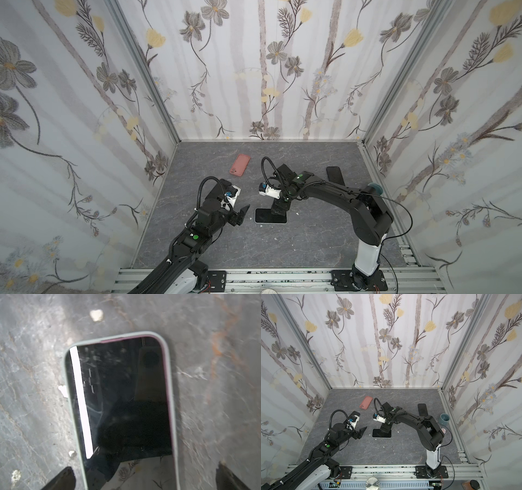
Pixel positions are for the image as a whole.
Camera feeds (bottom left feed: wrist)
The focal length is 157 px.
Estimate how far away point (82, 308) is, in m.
0.117
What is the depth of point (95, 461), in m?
0.122
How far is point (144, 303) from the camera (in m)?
0.116
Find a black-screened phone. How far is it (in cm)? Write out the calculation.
Pixel: (123, 410)
Opposite edges: (77, 440), (176, 429)
Size in pixels = sqrt((176 - 77)**2 + (440 - 429)**2) = 100 px
True size ~ 7.5 cm
Distance = focal length * true size / size in pixels = 157 * 7.5 / 100 = 11.8 cm
